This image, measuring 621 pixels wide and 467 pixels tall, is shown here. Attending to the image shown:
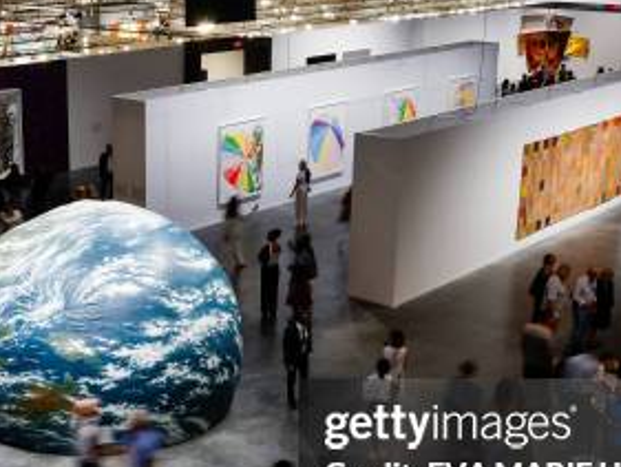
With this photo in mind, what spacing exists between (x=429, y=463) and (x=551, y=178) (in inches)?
371

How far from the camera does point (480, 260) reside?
17802 mm

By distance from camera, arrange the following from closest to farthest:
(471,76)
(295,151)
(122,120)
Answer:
(122,120), (295,151), (471,76)

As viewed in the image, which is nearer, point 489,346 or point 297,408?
point 297,408

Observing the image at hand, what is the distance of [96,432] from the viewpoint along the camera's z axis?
30.3 feet

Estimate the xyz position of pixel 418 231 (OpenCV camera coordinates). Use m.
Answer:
(1.53, -0.02, 16.06)

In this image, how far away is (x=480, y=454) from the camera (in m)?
10.1

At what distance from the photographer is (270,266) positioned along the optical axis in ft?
47.7

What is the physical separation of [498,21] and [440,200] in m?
17.6

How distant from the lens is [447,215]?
54.6 ft

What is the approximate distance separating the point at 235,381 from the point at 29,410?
7.28 feet

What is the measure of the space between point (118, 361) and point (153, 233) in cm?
156

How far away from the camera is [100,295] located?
10.1 metres

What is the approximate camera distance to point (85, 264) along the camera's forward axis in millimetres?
10315

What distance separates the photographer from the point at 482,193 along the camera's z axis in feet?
57.2

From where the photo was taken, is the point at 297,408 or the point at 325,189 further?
the point at 325,189

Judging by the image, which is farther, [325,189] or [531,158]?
[325,189]

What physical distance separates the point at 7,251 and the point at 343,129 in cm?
1282

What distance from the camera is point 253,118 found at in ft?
66.0

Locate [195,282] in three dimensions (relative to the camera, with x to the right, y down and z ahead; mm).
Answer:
(-1134, 479, 10784)

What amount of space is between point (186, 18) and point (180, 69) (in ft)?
3.90

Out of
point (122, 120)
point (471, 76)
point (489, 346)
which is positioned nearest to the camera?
point (489, 346)

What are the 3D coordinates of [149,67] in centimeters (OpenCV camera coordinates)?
(-350, -359, 2375)
